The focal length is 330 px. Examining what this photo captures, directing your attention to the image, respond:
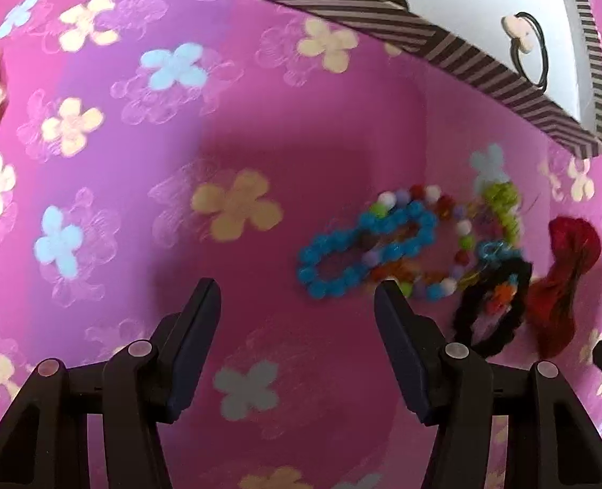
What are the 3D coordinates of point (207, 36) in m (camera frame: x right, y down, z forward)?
(-0.056, -0.122, 0.161)

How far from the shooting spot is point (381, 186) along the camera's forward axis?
0.176m

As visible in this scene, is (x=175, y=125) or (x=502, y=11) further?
(x=502, y=11)

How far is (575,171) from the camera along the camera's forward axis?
0.200 metres

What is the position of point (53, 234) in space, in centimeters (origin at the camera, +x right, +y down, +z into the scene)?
(-14.5, -0.2, 15.2)

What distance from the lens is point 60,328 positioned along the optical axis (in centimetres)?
15.4

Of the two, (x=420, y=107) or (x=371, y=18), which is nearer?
(x=371, y=18)

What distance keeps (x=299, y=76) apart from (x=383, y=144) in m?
0.062

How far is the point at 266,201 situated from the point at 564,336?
242 millimetres

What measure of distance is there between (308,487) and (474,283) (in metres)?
0.168

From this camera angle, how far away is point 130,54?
0.155 meters

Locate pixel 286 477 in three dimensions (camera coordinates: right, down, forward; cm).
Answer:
(-0.9, 15.1, 17.3)

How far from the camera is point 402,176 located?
6.99 inches

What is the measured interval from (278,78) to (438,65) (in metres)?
0.105

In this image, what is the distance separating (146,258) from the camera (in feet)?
0.528

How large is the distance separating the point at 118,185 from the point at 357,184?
13.2cm

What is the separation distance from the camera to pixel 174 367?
73 millimetres

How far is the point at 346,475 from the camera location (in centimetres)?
17.8

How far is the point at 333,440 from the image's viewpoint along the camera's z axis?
17.6 cm

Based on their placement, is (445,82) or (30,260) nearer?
(30,260)

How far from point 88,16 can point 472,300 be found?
300 mm
